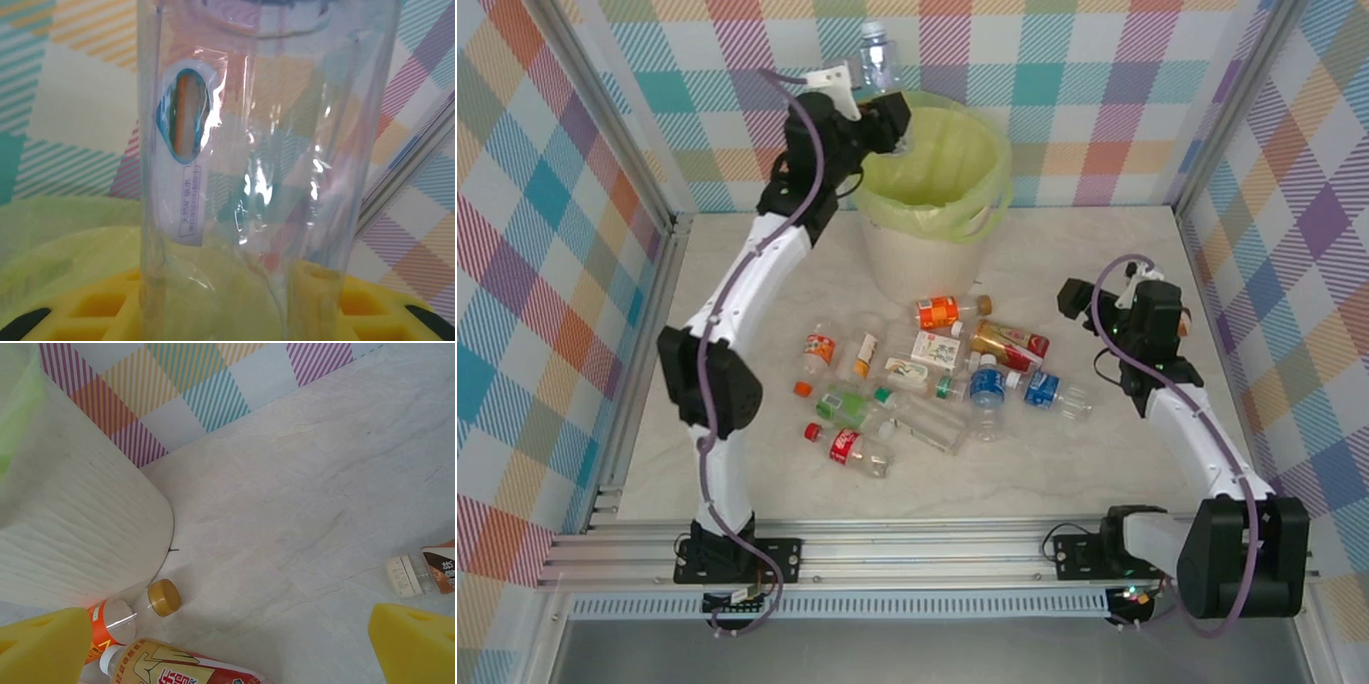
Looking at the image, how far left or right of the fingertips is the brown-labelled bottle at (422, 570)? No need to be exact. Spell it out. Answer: fifteen centimetres to the right
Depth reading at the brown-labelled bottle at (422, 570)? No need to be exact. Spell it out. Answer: twenty-one centimetres
